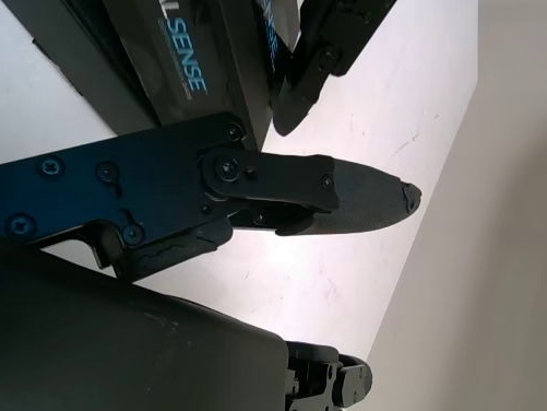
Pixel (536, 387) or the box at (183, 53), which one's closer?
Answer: That's the box at (183, 53).
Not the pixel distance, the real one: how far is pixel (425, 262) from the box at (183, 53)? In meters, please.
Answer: I'd say 0.751 m.
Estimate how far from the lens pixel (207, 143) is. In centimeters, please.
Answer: Around 8.7 cm.
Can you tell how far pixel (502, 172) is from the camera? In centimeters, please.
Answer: Around 85.7 cm.
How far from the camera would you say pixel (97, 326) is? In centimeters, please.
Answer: Roughly 6.0 cm.
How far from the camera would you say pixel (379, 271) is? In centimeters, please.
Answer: About 58.4 cm.
